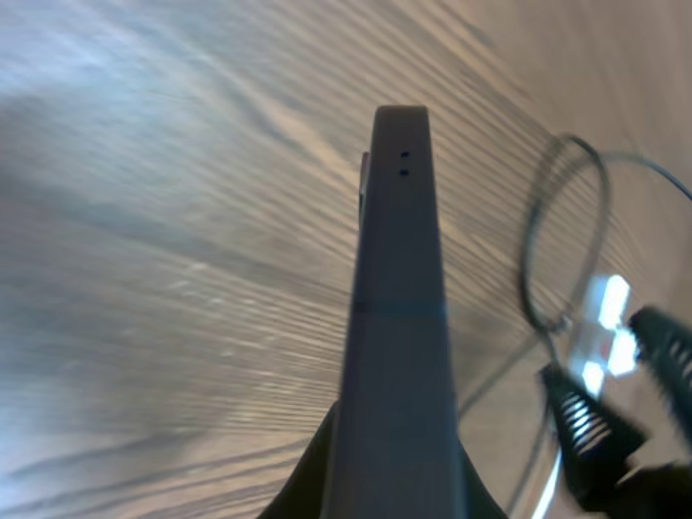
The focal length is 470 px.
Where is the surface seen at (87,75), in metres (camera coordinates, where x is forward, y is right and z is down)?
(0.170, -0.092, -0.065)

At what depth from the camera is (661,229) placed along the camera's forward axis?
27.58 inches

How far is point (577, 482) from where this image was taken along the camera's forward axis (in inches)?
10.98

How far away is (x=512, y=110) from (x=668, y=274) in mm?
641

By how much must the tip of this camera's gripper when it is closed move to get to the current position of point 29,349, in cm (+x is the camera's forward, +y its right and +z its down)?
(8.3, -12.1, 0.0)

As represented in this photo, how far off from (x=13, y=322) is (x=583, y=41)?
45.4cm

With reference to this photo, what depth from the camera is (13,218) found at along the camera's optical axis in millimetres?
166

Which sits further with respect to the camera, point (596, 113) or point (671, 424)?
point (671, 424)

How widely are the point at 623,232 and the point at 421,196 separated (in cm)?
59.9

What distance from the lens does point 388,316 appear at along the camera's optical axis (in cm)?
7.4

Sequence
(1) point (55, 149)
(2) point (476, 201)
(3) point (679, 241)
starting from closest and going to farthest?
(1) point (55, 149) < (2) point (476, 201) < (3) point (679, 241)

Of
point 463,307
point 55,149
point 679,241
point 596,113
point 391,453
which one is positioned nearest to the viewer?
point 391,453

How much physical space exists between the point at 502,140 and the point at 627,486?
0.806ft

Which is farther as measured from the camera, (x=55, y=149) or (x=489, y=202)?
(x=489, y=202)

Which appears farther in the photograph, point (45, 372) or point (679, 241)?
point (679, 241)

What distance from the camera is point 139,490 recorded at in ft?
0.73

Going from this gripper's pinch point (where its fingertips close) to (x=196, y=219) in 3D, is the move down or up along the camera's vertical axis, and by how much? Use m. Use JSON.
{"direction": "up", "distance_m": 0.051}

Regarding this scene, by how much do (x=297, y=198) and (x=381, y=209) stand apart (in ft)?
0.50

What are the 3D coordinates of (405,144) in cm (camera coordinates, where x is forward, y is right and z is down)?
(11.0, 1.4, -2.7)

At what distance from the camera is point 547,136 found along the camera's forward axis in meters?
0.40

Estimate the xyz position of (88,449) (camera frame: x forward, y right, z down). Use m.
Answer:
(0.201, -0.108, 0.080)

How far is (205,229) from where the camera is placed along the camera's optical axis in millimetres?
213

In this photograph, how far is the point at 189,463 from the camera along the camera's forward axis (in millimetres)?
236

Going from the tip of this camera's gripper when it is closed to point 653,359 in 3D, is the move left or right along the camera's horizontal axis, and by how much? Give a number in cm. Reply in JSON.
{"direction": "right", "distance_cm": 14.2}

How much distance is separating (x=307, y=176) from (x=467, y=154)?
13.9 centimetres

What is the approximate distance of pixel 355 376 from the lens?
66 millimetres

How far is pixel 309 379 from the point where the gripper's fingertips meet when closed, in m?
0.19
